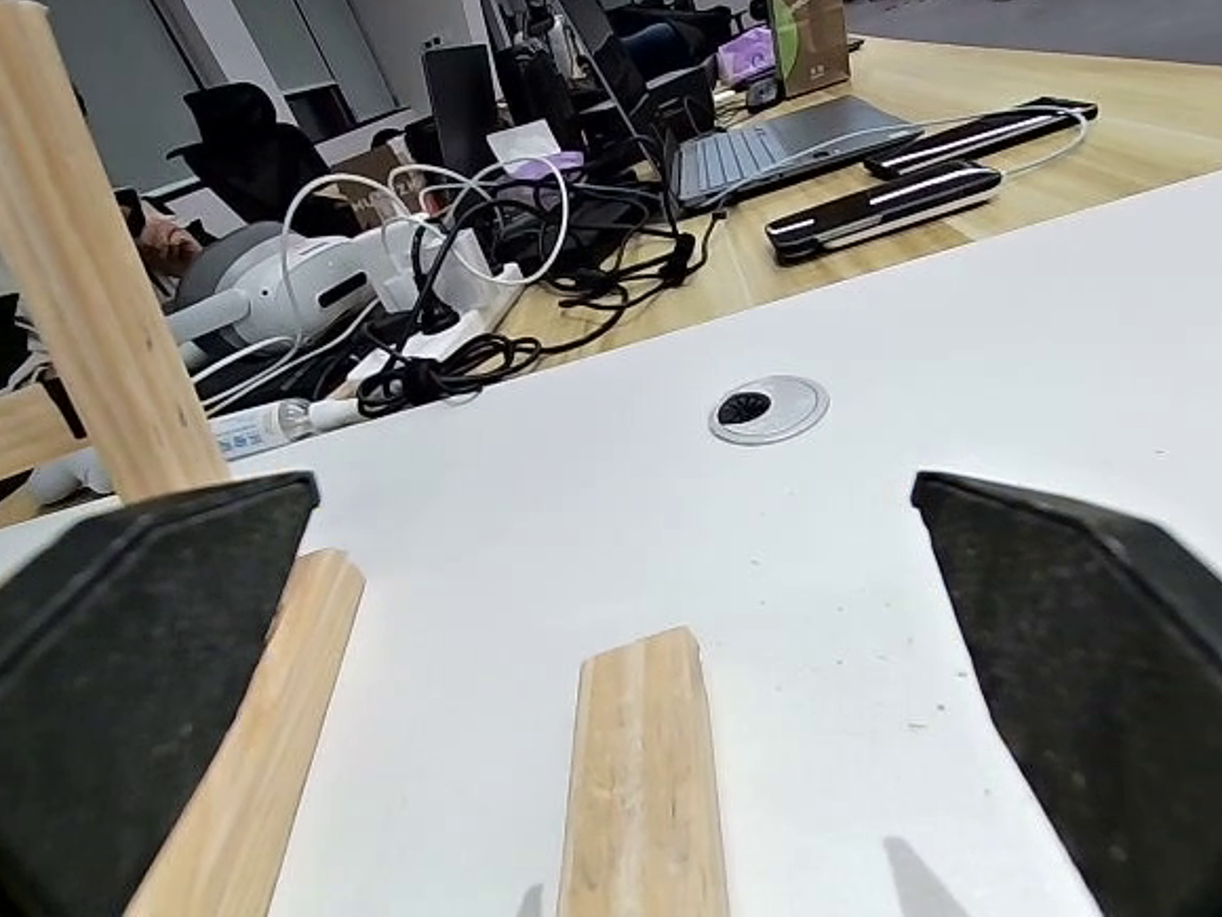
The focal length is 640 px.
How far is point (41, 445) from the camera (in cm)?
21.5
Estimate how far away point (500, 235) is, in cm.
67.5
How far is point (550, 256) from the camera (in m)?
0.650
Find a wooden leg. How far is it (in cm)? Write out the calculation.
Position in the image: (643, 812)
Endpoints: (572, 772), (713, 772)
Span in the image = 713 − 572 = 141 px
True span ≈ 3.7 cm
Depth = focal length × true span ÷ span in the image = 640 × 3.7 ÷ 141 = 16.8 cm
